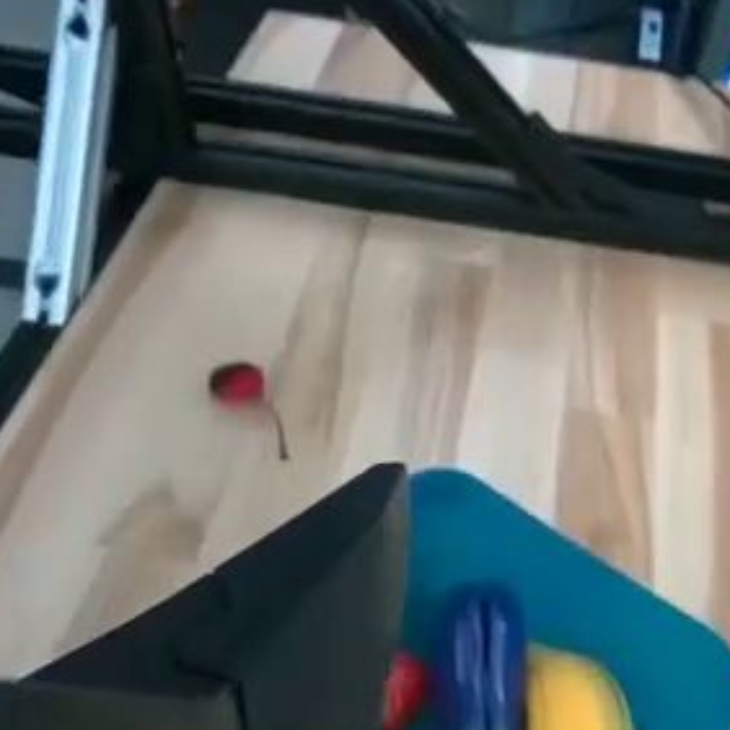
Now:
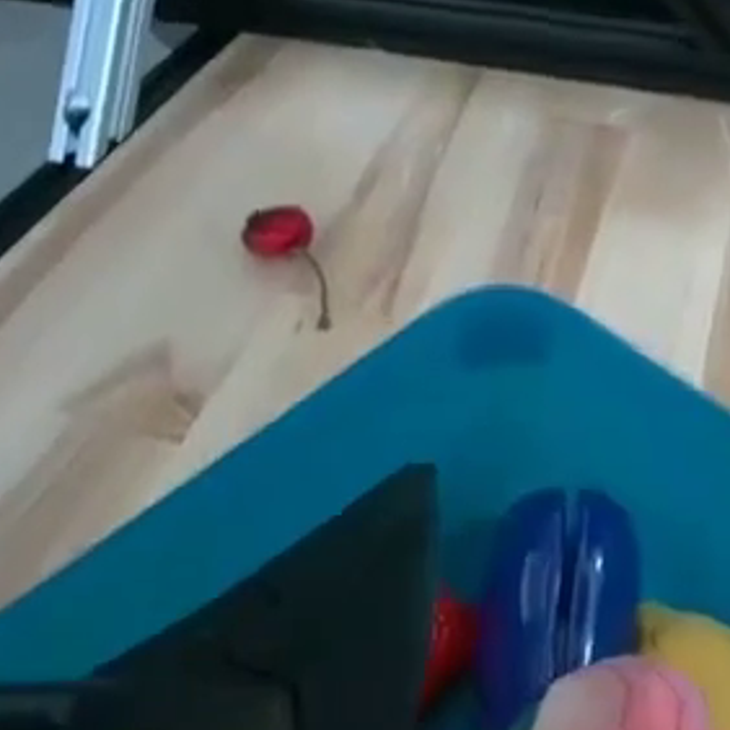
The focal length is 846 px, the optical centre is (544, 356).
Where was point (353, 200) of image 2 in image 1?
[286, 345]
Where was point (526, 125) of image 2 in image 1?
[411, 267]
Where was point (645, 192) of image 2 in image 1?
[506, 325]
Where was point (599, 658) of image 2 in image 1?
[507, 698]
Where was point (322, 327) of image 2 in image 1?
[283, 458]
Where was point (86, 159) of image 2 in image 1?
[58, 317]
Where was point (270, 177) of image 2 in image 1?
[215, 326]
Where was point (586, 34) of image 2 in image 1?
[452, 187]
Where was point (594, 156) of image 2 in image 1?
[465, 293]
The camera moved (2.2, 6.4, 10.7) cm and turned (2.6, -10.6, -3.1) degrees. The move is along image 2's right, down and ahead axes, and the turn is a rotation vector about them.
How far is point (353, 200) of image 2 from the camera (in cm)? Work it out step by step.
In image 1: (286, 345)
Lens distortion: small
Without the rotation = (286, 345) rotated by (-2.6, 10.6, 3.1) degrees = (450, 374)
Shift in y = 374 - 200 = 174 px
Pixels from centre = 374 - 356 = 18 px
Depth = (focal length * move down - pixels from centre * move ahead) / shift = (846 * 6.4 - 18 * 10.7) / 174 = (5414.4 - 192.6) / 174 = 5221.8 / 174 = 30.0 cm
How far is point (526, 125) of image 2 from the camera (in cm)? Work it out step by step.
In image 1: (411, 267)
Lens distortion: small
Without the rotation = (411, 267) rotated by (-2.6, 10.6, 3.1) degrees = (573, 304)
Shift in y = 304 - 125 = 179 px
Pixels from centre = 304 - 356 = -52 px
Depth = (focal length * move down - pixels from centre * move ahead) / shift = (846 * 6.4 - (-52) * 10.7) / 179 = (5414.4 - (-556.4)) / 179 = 5970.8 / 179 = 33.4 cm
